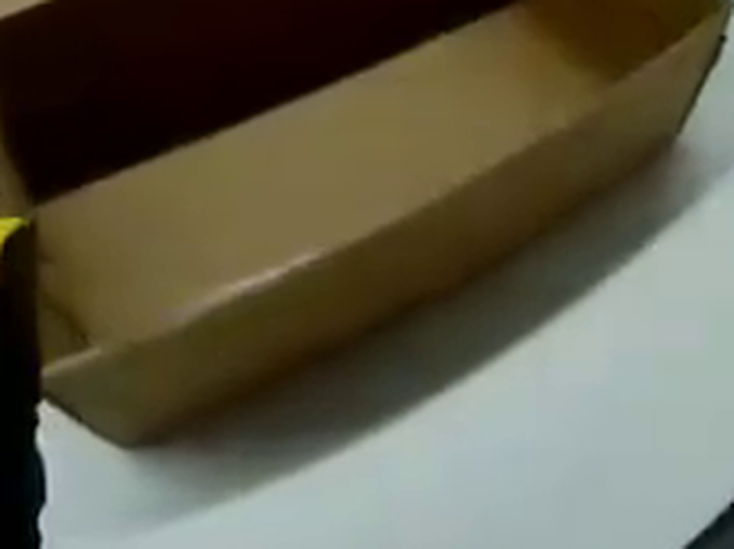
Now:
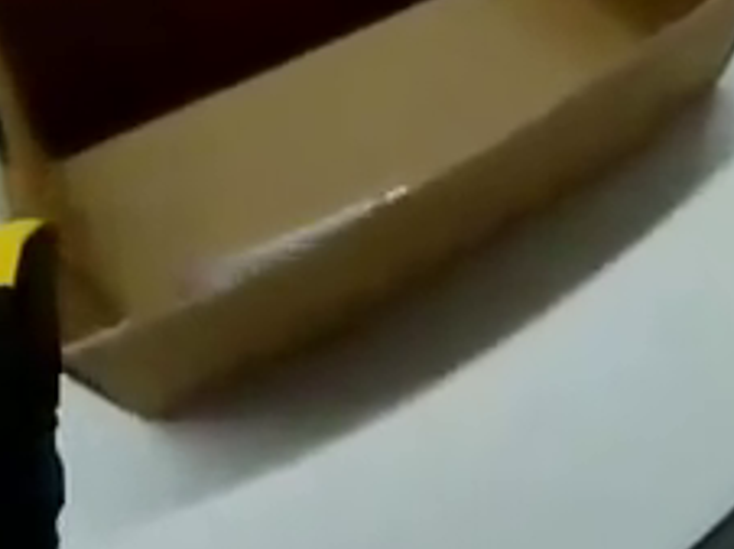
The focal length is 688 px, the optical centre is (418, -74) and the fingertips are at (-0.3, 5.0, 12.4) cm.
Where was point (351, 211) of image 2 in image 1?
[324, 252]
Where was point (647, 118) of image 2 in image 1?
[608, 166]
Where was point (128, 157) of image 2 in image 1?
[109, 200]
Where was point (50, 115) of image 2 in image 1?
[34, 159]
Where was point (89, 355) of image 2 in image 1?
[70, 379]
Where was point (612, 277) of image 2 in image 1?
[578, 314]
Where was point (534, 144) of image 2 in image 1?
[491, 192]
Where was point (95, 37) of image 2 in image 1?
[78, 86]
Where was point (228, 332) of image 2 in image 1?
[206, 358]
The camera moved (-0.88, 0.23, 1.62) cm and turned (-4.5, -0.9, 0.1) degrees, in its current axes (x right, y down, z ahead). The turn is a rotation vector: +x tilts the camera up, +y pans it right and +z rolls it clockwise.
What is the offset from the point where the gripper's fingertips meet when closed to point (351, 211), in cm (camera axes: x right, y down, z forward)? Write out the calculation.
Same point in image 1: (324, 252)
Lens distortion: too large to triangulate
Estimated depth ≈ 25.4 cm
Right of the camera ≈ -2.6 cm
Down from the camera ≈ 11.2 cm
From the fingertips = (right, down, depth) − fingertips = (-2.6, 11.2, 25.4) − (-0.3, 5.0, 12.4) = (-2.3, 6.2, 13.0) cm
Between the fingers? no
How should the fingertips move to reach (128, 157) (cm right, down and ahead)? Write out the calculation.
Same point in image 1: (109, 200)
Lens distortion: too large to triangulate
Estimated depth ≈ 26.6 cm
Right of the camera ≈ -12.5 cm
Down from the camera ≈ 10.0 cm
From the fingertips = (right, down, depth) − fingertips = (-12.5, 10.0, 26.6) − (-0.3, 5.0, 12.4) = (-12.2, 5.0, 14.2) cm
Between the fingers? no
